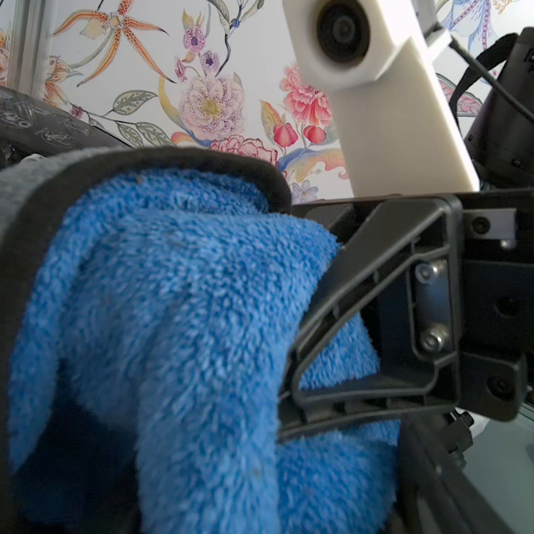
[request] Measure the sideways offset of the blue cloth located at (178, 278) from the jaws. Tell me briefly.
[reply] Approximately 0.022 metres left.
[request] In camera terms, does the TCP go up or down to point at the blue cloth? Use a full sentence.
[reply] It has to go up to point at the blue cloth.
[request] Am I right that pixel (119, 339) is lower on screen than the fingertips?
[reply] No.
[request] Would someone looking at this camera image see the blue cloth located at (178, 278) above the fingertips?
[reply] Yes.
